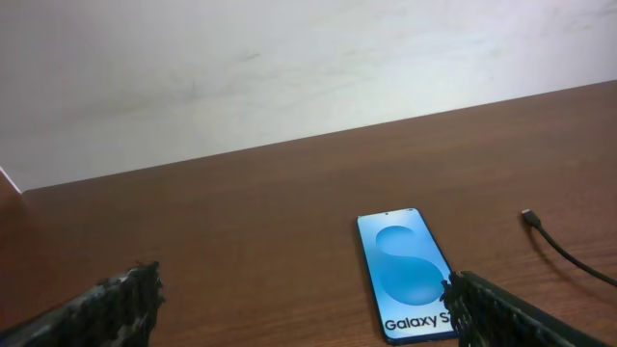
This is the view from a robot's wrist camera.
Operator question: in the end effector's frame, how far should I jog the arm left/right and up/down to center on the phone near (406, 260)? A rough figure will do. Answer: The gripper should go 10 centimeters to the right and 14 centimeters down.
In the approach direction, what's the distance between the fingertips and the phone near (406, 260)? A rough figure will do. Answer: Around 17 centimeters to go.
